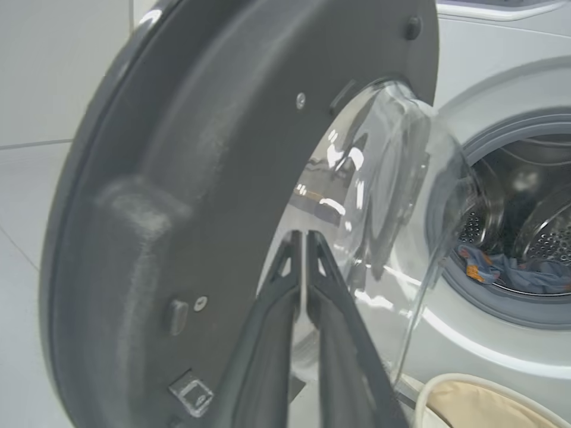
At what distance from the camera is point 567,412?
0.423 metres

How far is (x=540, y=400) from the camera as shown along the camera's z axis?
0.444m

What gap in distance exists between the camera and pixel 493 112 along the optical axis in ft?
1.246

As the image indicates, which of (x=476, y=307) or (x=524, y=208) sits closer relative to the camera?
(x=476, y=307)

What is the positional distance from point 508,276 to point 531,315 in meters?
0.090

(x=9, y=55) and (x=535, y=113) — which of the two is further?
(x=9, y=55)

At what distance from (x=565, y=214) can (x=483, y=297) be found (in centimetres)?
36.9

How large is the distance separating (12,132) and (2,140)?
0.196 ft

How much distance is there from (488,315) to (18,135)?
2.033 m

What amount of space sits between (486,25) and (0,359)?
3.436 feet

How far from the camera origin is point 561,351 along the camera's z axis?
0.421 meters

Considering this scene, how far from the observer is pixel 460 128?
1.349ft

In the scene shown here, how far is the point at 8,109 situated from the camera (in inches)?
55.85

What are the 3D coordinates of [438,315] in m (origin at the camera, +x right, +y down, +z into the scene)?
(0.292, 0.197, 0.535)

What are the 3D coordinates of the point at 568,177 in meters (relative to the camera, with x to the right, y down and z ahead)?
(0.654, -0.084, 0.597)

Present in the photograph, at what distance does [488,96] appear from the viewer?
37.8 cm

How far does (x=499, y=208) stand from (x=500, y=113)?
442 millimetres

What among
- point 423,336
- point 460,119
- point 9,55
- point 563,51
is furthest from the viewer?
point 9,55

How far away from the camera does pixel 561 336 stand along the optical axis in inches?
16.44

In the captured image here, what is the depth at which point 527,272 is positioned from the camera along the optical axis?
49.3cm

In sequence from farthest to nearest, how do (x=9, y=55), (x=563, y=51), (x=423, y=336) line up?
(x=9, y=55), (x=423, y=336), (x=563, y=51)

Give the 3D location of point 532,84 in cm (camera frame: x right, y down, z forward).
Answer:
(32.6, -17.2, 34.3)

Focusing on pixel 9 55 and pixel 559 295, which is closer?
pixel 559 295
